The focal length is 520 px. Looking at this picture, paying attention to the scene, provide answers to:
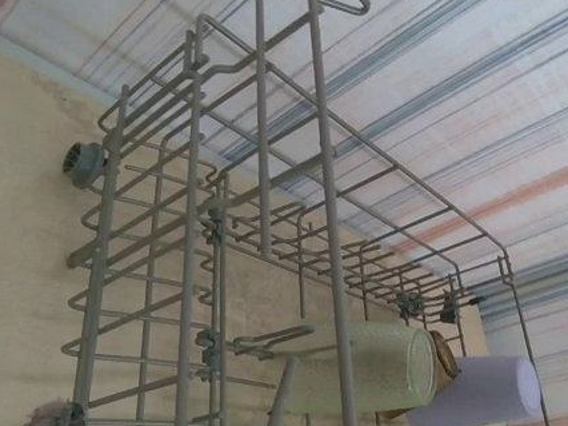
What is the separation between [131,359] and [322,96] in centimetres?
23.9

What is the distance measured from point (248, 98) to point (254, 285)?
183 millimetres

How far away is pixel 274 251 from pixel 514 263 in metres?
0.568

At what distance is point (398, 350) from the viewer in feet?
1.222

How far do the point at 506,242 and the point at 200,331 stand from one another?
61.1cm

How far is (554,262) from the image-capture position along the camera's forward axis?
902 mm

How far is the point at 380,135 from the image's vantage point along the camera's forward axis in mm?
582

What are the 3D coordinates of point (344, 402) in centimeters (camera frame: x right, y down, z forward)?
(2.0, 6.3, 16.9)

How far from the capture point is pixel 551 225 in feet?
2.584

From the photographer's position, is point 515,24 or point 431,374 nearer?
point 431,374

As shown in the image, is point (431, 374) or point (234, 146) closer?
point (431, 374)

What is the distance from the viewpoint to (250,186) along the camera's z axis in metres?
0.590

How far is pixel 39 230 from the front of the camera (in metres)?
0.377

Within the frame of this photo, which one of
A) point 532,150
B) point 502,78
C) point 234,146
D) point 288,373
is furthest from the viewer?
point 532,150

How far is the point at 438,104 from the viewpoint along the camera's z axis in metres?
0.546

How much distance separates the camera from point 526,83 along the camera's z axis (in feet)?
1.713

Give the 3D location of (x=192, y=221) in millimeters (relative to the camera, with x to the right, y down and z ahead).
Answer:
(-44, 4, 258)

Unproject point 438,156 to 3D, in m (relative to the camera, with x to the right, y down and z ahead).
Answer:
(0.187, -0.068, 0.622)

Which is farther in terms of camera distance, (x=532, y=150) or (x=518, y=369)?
(x=532, y=150)

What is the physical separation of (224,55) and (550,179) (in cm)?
46.7

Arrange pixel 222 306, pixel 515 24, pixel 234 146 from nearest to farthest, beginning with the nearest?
pixel 222 306
pixel 515 24
pixel 234 146

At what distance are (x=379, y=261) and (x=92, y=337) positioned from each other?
0.502 metres

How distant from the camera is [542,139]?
0.604 m
